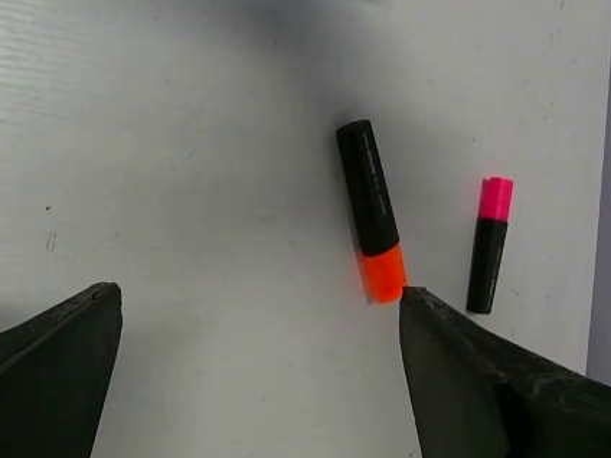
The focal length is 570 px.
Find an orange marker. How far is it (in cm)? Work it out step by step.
Position in the image: (376, 228)
Edges: (354, 123), (391, 302)
Apparent size = √((391 - 354)² + (302 - 123)²) = 183 px
Actual size ≈ 10.7 cm
Distance from the camera = focal length × actual size / apparent size = 570 × 10.7 / 183 = 33.3 cm
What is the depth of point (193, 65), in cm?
23.6
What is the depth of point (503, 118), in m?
0.452
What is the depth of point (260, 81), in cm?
26.3
